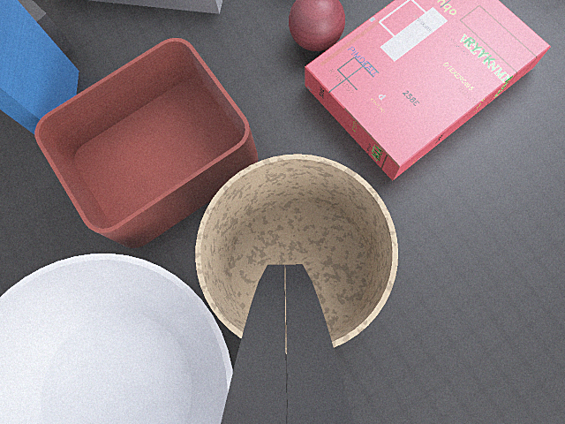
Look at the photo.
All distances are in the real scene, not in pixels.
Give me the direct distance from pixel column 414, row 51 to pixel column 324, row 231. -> 13 centimeters
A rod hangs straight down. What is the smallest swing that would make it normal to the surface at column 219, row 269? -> 85 degrees
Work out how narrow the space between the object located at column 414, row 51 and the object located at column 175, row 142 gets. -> 6 centimeters
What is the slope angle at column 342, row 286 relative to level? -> 0 degrees
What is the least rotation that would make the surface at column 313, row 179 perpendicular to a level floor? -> 4 degrees
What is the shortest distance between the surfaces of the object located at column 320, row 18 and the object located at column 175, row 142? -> 7 centimeters
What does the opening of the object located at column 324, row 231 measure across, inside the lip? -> 10 centimeters
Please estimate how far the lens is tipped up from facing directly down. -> 15 degrees
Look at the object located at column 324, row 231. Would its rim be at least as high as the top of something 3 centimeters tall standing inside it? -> yes
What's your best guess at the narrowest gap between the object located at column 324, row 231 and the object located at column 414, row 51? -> 4 centimeters
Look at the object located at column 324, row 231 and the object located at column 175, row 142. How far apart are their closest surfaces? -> 2 centimeters
